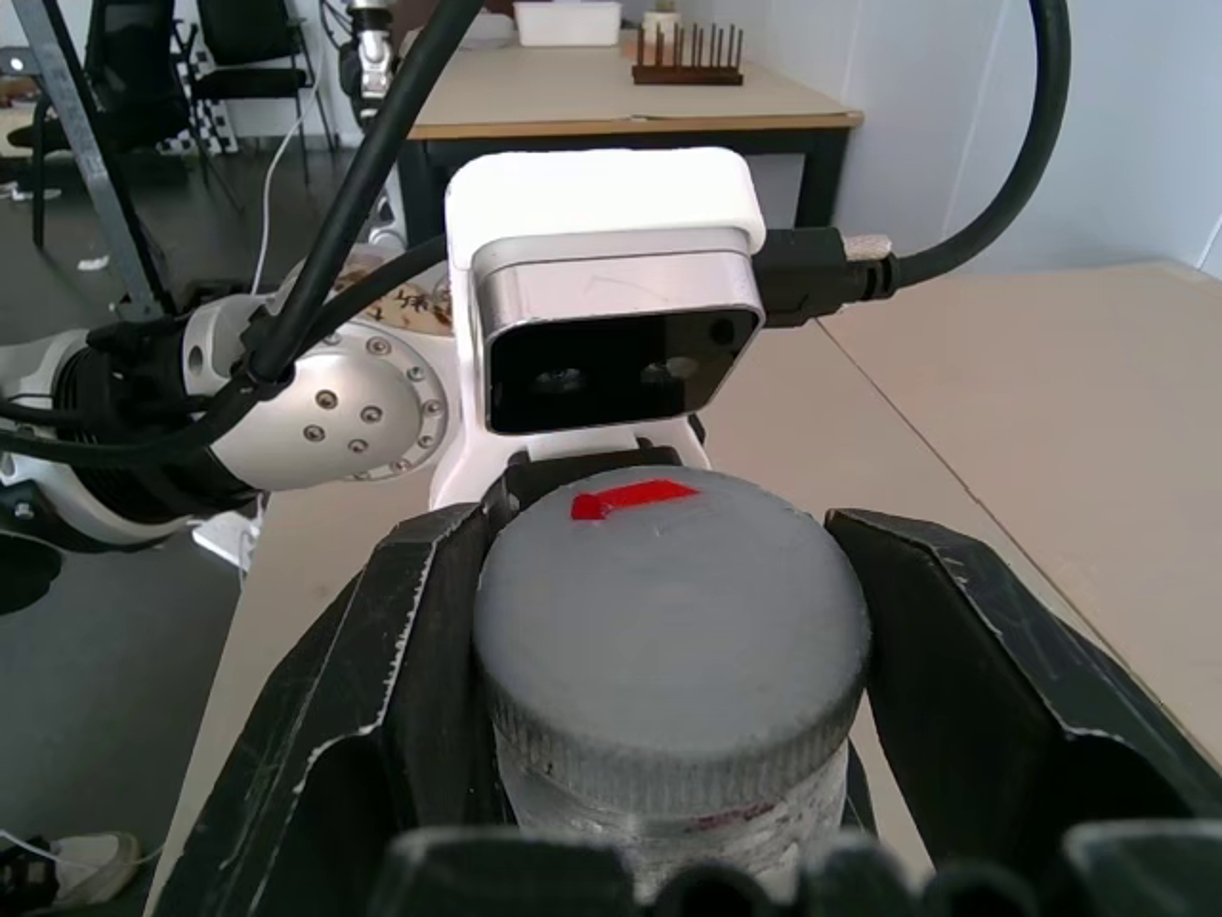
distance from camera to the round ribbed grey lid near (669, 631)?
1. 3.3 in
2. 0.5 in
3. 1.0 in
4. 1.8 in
1.
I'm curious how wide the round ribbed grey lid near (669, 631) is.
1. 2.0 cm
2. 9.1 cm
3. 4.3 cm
3.
